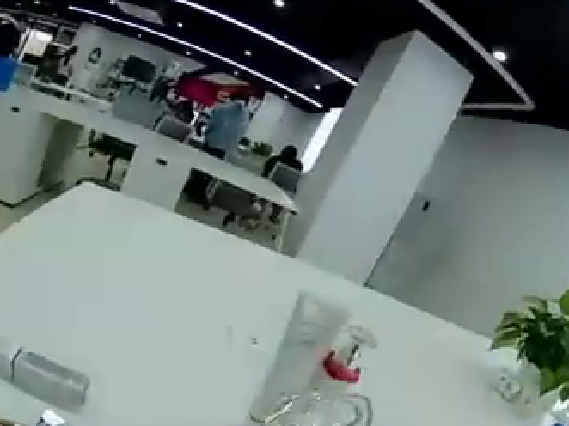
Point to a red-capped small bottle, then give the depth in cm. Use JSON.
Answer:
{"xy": [346, 356], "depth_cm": 33.5}

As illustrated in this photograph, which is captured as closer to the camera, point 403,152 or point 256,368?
point 256,368

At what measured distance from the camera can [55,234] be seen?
58.3cm

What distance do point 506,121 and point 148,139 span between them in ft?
10.531

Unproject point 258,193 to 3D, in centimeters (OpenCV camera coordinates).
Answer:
(-17.6, -13.7, 249.9)

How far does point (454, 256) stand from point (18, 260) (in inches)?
124.70

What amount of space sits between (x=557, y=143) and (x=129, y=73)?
5.627 metres

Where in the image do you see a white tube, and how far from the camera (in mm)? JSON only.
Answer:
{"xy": [301, 340], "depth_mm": 326}

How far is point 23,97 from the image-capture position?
2.174m

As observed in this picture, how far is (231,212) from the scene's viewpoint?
361.5cm

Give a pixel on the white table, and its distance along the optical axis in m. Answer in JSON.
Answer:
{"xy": [138, 301], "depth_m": 0.517}

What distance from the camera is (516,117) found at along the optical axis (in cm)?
293.7

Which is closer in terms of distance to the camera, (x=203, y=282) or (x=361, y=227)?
(x=203, y=282)

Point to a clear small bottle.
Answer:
(38, 371)

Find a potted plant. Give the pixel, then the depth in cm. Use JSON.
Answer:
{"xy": [550, 340], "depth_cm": 74.7}

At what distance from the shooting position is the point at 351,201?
2.852 m

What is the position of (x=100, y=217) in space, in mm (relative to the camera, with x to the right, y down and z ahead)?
(-420, -5, 759)

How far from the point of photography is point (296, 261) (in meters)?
1.146

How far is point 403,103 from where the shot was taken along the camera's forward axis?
2717 millimetres

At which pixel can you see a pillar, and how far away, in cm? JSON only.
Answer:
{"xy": [380, 155], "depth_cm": 279.4}

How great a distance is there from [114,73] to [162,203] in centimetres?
418.5

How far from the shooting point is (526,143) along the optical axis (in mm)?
2713

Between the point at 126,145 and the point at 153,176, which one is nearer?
the point at 153,176
